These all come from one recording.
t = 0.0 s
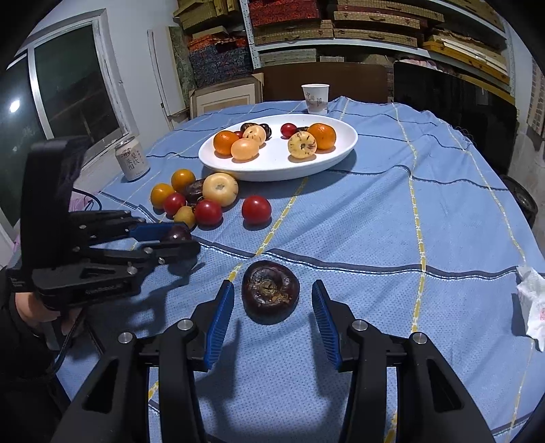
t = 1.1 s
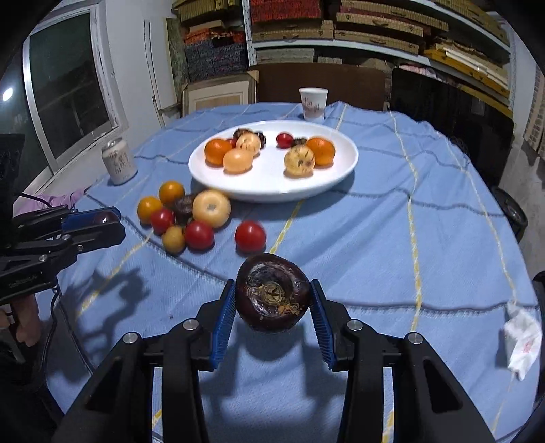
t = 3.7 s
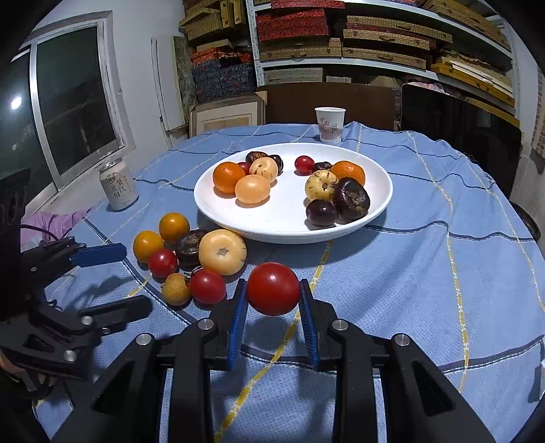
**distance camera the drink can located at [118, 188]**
300 mm

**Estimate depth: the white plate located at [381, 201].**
204 mm

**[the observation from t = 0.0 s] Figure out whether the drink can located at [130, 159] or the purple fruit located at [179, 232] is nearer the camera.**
the purple fruit

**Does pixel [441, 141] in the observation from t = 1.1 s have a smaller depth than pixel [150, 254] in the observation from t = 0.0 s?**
no

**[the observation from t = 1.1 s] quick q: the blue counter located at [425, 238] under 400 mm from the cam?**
yes

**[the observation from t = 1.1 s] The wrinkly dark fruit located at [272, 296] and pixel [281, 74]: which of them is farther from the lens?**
pixel [281, 74]

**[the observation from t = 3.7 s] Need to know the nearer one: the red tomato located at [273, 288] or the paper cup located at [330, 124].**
the red tomato

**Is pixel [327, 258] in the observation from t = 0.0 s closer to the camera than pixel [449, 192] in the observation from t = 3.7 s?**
yes

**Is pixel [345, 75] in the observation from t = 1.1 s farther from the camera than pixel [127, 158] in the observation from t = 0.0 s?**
yes

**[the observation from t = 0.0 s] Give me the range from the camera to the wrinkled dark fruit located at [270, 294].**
139 mm

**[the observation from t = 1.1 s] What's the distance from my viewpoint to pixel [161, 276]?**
194 mm

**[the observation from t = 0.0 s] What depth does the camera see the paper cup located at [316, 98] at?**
453 mm

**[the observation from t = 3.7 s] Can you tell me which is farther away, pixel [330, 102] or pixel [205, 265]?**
pixel [330, 102]

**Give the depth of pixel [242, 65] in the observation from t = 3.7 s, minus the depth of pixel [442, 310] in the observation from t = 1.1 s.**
1017 mm

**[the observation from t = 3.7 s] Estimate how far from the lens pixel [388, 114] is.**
979 mm

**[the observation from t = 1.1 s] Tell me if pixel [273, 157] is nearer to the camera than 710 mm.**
yes

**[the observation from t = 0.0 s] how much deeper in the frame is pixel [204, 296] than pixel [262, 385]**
57 mm

